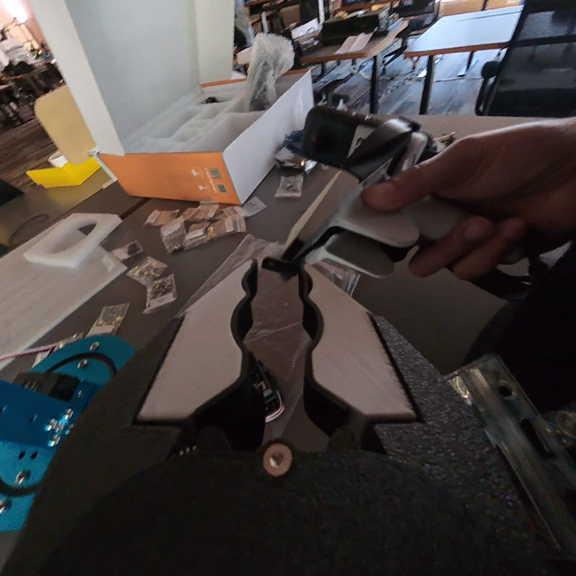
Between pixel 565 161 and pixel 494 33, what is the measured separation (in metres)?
2.42

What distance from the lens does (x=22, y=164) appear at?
146.79 inches

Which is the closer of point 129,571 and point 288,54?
point 129,571

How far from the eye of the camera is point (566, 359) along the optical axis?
12.5cm

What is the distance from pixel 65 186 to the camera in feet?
4.39

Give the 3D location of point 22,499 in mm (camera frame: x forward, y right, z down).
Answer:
(149, -155, 123)

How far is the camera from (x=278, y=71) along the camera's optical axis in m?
0.49

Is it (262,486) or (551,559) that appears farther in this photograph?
(551,559)

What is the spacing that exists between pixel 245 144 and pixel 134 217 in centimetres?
24.8

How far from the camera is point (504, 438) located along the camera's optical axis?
0.403 feet

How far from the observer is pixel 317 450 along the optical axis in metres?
0.20

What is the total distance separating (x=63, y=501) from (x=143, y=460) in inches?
0.54

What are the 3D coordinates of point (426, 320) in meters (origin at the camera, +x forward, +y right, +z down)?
(0.248, 0.128, 0.030)

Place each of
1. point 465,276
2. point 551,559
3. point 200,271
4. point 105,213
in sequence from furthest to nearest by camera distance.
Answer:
1. point 105,213
2. point 200,271
3. point 465,276
4. point 551,559

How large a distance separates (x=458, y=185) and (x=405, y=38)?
4227 millimetres

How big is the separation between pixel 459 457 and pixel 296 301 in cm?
23.7

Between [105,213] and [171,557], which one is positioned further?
[105,213]

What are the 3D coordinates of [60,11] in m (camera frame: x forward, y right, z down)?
(0.289, -0.255, -0.309)

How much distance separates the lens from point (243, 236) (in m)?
0.38

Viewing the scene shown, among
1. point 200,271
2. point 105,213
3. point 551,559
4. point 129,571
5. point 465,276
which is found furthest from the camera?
point 105,213

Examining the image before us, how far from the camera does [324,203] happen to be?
14.8 cm

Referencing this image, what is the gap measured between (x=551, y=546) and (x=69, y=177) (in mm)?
1776

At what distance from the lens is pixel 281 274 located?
1.044 ft
